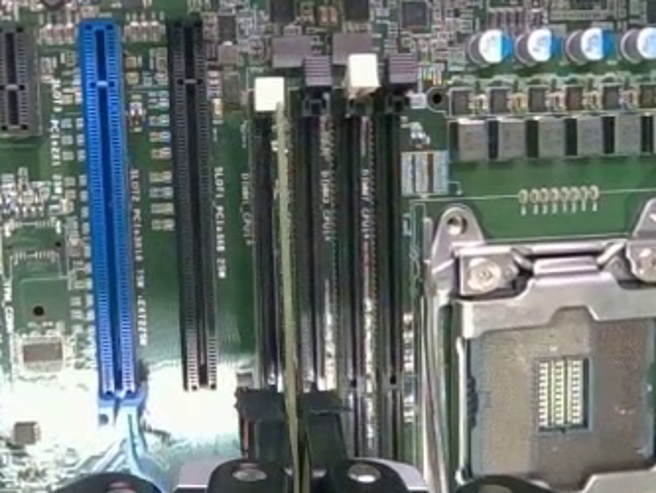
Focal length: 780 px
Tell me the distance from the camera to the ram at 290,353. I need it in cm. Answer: I'd estimate 20.2 centimetres.
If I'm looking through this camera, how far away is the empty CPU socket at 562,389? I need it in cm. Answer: The camera is 21.6 centimetres from the empty CPU socket at 562,389.
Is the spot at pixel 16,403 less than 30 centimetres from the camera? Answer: yes
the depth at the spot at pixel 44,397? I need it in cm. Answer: The depth is 19.4 centimetres.
